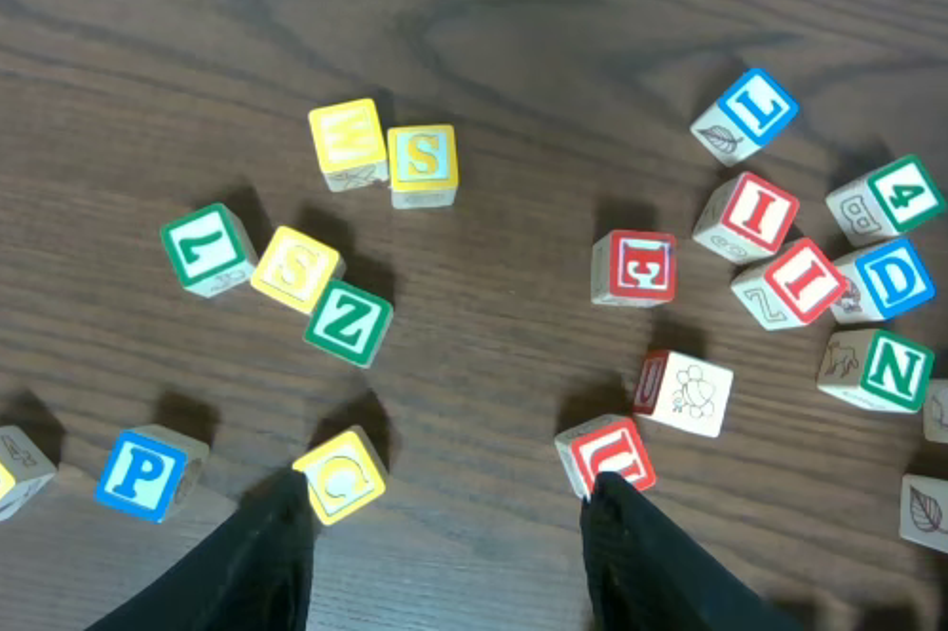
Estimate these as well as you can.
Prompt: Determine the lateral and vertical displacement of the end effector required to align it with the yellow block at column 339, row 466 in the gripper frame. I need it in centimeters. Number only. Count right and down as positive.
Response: -4.3, 10.6

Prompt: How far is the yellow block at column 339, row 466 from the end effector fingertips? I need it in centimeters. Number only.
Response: 17.1

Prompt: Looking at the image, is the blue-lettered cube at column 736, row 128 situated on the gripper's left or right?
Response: right

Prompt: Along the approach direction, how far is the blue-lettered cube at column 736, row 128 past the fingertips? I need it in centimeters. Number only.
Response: 22.1

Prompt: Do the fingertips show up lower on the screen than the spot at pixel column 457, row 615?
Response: no

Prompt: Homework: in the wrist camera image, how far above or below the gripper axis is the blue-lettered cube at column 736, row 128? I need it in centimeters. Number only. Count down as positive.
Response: -1.3

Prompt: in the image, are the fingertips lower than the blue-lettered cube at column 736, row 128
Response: yes

